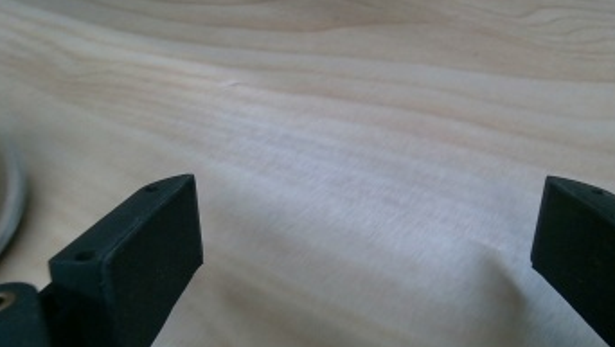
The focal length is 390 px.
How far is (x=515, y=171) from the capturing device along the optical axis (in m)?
0.148

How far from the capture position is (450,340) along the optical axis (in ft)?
0.402

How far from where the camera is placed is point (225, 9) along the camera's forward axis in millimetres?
203

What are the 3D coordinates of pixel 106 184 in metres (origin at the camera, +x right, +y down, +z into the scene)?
(-0.080, 0.004, 0.161)

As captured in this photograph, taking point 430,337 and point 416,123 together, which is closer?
point 430,337

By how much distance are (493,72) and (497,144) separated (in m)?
0.040

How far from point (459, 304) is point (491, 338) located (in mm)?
14

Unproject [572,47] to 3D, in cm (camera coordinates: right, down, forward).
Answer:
(12.6, -6.0, 17.6)

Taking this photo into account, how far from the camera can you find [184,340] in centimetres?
13.0

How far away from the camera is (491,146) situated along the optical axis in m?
0.156

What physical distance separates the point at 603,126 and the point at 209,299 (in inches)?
6.66

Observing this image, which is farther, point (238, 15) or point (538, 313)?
point (238, 15)

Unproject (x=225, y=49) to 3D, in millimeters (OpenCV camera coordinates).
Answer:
(-39, -60, 190)

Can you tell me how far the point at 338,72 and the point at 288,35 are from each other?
3.5cm

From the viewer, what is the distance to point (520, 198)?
142 millimetres

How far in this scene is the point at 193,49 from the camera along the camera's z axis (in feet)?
0.628

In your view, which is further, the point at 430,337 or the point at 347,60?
the point at 347,60

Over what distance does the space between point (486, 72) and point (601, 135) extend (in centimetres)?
5.4

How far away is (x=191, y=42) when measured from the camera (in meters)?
0.194

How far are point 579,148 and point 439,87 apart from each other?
0.062 metres

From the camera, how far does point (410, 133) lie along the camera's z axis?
6.35 inches
